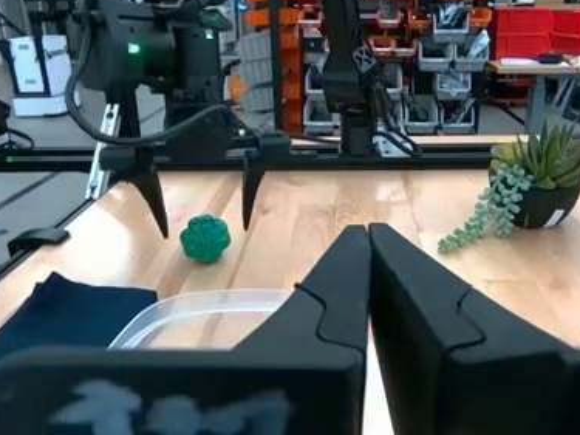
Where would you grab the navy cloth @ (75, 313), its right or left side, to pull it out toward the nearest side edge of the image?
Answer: left
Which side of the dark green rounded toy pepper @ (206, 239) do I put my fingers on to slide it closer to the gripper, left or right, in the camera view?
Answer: left
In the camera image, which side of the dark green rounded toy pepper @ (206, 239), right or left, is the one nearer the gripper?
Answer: right
